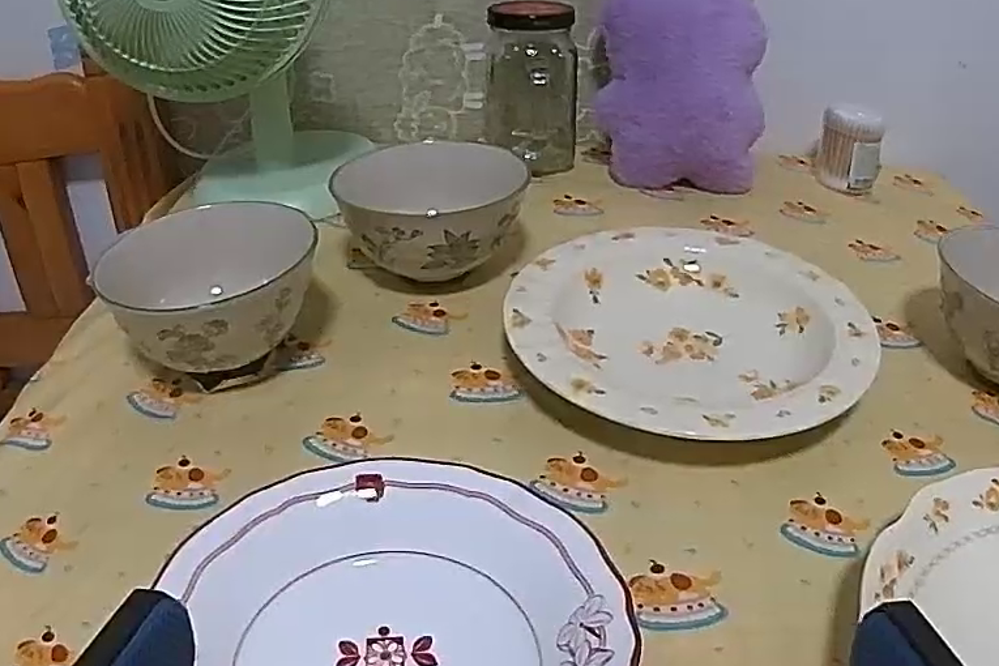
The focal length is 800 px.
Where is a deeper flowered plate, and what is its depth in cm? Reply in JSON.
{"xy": [692, 331], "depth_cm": 46.7}
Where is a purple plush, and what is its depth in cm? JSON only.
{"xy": [682, 76], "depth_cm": 60.4}
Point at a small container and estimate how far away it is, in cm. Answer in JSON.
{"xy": [853, 145], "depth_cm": 63.8}
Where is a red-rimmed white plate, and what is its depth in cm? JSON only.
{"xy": [398, 652], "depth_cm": 28.6}
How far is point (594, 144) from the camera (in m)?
0.73
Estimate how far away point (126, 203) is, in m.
0.73
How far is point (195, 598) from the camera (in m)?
0.28
